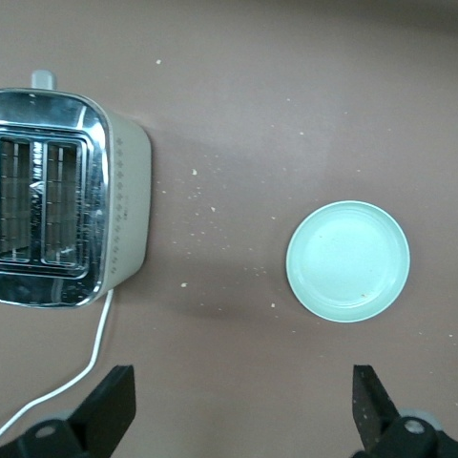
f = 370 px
Own-frame vertical end effector shift toward the toaster near x=60, y=166: up
the toaster near x=60, y=166 lateral position vs fingertips: 9.2 inches to the left
tool tip to the toaster near x=60, y=166 along axis: 11.0 inches
